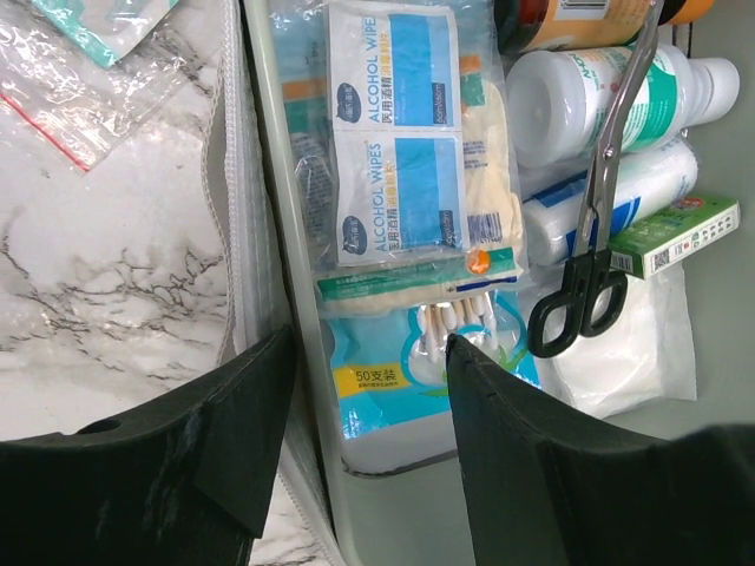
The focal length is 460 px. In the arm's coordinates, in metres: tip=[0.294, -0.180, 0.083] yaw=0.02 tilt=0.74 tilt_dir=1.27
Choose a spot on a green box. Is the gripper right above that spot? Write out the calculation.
Green box: pixel (684, 230)
Going straight down, the gripper lands at: (340, 322)
Error right in the image ~ 0.150 m
Error up in the image ~ 0.034 m
Image right, in the arm's axes = (cos(yaw), sin(yaw)) = (cos(0.02), sin(0.02)) = (1.000, 0.020)
Image up, in the arm's axes = (-sin(yaw), cos(yaw)) = (-0.020, 1.000)
Move = error right * image right + error up * image up = 0.150 * (1.000, 0.020) + 0.034 * (-0.020, 1.000) = (0.149, 0.037) m
Target = tip + move = (0.294, -0.180) + (0.149, 0.037) = (0.443, -0.143) m
Length of the move = sqrt(0.149**2 + 0.037**2) = 0.154 m
Lined up (within 0.02 m)? 0.154 >= 0.02, so no
